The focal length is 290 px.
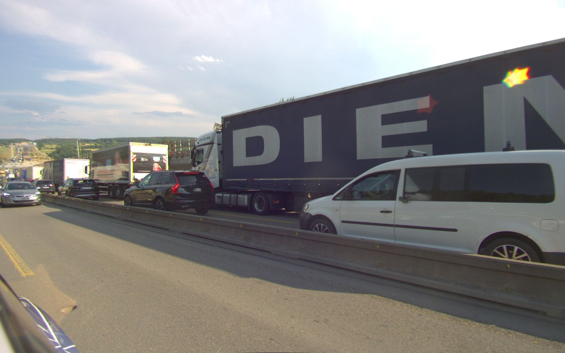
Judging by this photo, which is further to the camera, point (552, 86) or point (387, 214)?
point (552, 86)

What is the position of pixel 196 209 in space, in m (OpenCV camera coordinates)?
(-2.88, 1.15, 10.31)

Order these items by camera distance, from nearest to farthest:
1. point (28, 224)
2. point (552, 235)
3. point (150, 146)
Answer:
point (552, 235)
point (28, 224)
point (150, 146)

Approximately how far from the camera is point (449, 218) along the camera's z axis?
4.33 meters

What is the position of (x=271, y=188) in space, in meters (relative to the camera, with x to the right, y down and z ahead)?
(-0.23, 0.47, 10.74)

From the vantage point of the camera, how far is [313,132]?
9.57m

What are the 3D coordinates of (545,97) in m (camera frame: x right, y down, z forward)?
(5.37, -1.53, 5.88)

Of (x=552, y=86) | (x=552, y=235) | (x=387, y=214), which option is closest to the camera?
(x=552, y=235)

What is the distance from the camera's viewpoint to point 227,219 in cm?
1058

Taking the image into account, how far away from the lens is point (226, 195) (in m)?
12.7

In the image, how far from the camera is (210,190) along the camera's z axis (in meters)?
10.6

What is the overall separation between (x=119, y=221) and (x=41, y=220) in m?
3.48

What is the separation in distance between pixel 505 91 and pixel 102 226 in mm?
11326

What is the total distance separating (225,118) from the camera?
492 inches

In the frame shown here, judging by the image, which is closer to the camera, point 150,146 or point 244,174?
point 244,174

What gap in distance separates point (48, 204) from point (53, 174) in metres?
24.6

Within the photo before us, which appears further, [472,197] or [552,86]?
[552,86]

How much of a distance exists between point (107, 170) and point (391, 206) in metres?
22.7

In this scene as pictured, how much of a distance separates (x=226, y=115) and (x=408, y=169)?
8972mm

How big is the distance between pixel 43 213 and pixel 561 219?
17.4 metres

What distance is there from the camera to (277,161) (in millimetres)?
10545

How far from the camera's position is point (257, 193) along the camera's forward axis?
12341mm

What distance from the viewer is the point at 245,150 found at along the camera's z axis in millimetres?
11727
